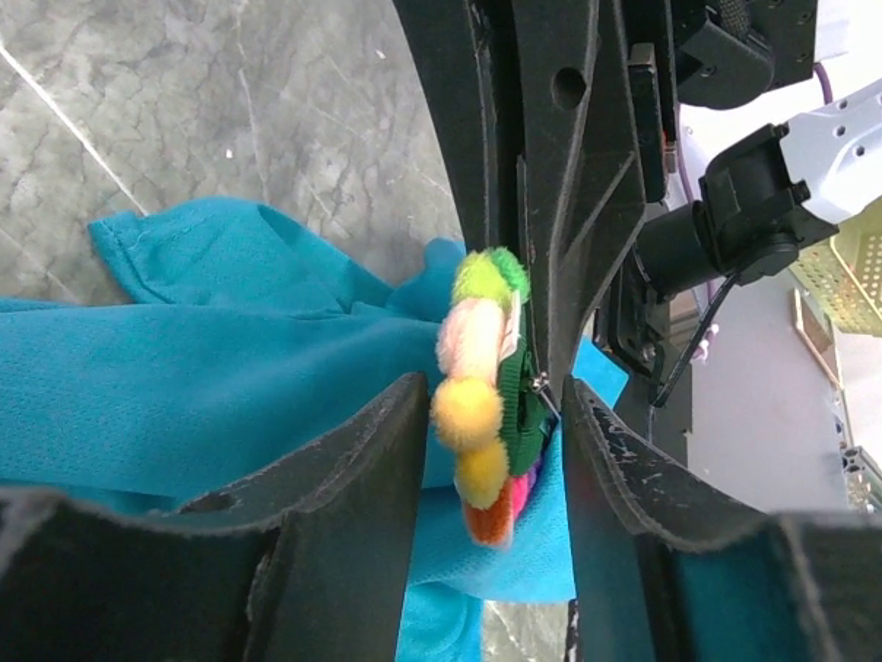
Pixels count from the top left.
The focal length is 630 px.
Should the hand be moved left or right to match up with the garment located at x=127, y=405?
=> left
